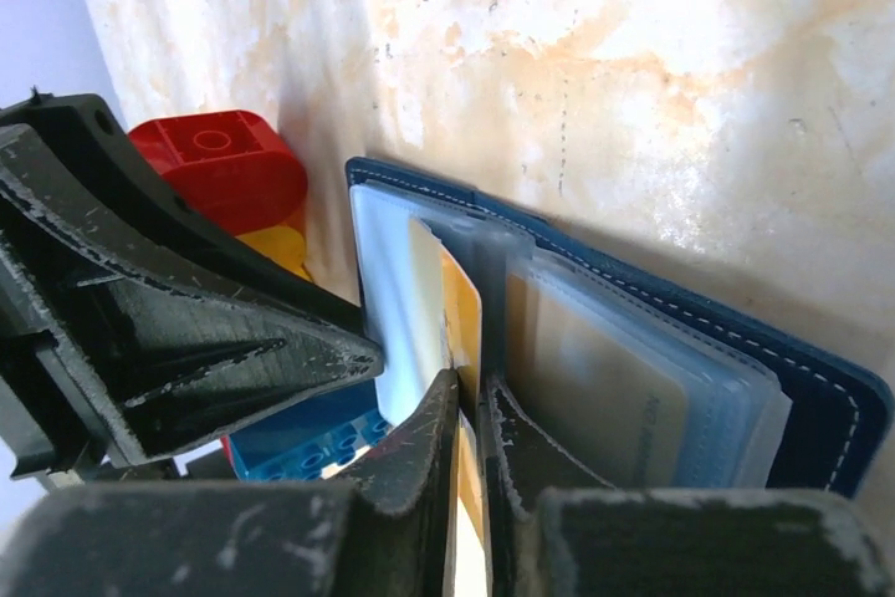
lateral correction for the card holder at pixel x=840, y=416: right
